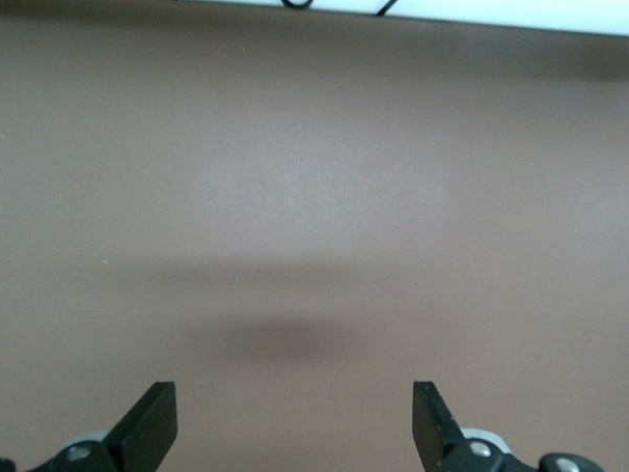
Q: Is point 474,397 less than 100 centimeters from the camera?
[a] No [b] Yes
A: b
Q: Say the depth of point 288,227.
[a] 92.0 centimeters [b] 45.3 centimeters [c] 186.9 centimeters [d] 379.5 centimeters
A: b
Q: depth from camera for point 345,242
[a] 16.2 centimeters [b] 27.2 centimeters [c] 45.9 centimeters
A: c
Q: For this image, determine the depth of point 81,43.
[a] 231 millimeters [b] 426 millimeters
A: b
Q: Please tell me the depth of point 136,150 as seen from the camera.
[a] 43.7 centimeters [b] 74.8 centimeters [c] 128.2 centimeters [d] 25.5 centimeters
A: a
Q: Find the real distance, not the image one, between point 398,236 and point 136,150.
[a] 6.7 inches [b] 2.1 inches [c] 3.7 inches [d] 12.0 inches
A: d
